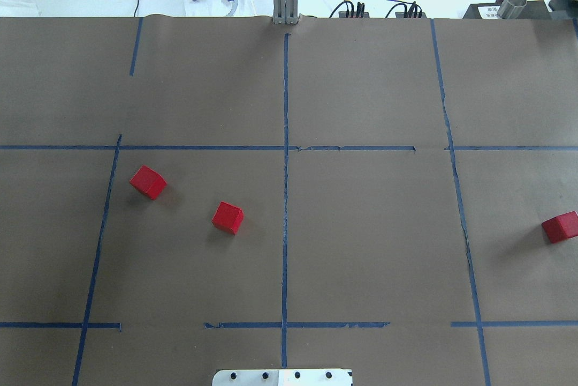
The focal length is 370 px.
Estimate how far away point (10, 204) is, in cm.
84.0
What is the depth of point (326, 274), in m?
0.790
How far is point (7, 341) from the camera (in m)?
0.737
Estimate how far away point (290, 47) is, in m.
0.999
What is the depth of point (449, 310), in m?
0.767
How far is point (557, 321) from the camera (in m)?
0.762
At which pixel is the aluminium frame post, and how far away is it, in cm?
(285, 12), 99.4 cm
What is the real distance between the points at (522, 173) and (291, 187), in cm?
54.5
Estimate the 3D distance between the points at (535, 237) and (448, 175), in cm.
22.6
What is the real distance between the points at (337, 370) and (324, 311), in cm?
11.1
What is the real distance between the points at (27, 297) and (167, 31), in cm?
72.6
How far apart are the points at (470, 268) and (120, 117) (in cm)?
88.8
